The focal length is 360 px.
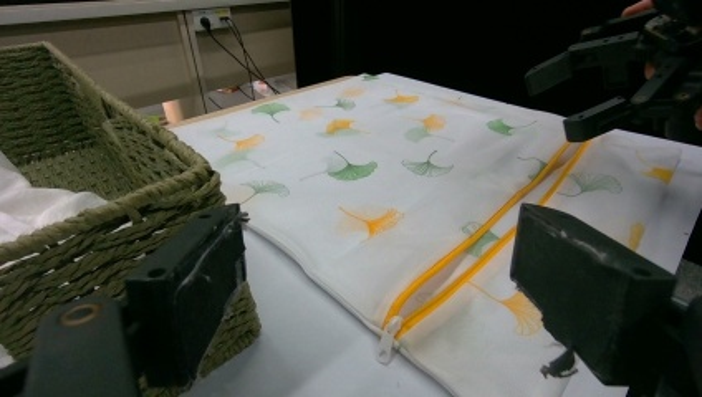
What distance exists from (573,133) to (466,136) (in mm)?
165

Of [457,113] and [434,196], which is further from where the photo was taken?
[457,113]

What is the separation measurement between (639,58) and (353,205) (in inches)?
10.35

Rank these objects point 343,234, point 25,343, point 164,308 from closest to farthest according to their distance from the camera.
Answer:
point 164,308 < point 25,343 < point 343,234

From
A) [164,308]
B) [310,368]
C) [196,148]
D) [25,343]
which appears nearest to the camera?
[164,308]

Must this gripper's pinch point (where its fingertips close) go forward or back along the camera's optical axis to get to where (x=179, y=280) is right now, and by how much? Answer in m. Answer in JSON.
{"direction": "back", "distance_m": 0.047}

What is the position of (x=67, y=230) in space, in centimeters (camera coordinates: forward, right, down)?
(12.0, -9.6, 1.1)

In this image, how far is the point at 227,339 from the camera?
197 mm

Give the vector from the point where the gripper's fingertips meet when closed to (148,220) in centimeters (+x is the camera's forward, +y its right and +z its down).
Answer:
(2.5, -8.8, 0.1)

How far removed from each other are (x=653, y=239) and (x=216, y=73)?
1.736m

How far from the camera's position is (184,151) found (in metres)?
0.159

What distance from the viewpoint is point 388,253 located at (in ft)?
0.911

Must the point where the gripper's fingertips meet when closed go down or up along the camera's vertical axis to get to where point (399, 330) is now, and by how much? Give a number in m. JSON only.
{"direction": "down", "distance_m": 0.074}

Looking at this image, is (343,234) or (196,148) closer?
(343,234)

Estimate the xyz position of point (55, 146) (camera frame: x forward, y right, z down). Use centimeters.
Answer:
(41.1, -34.1, -6.0)

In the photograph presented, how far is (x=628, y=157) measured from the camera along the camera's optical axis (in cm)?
41.9

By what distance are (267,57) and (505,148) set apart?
160.9 cm

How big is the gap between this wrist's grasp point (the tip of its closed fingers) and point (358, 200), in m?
0.226

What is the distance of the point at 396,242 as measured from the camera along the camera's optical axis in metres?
0.289

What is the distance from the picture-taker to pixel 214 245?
8.0 cm

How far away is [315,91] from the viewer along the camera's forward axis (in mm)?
616

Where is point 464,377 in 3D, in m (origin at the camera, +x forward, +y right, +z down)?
(0.197, 0.062, 0.099)

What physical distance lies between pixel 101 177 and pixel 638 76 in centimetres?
50.9

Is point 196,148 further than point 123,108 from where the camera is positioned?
Yes

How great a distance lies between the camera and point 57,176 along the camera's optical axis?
1.228 feet

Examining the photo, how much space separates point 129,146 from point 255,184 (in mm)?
135

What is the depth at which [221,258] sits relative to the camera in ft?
0.270
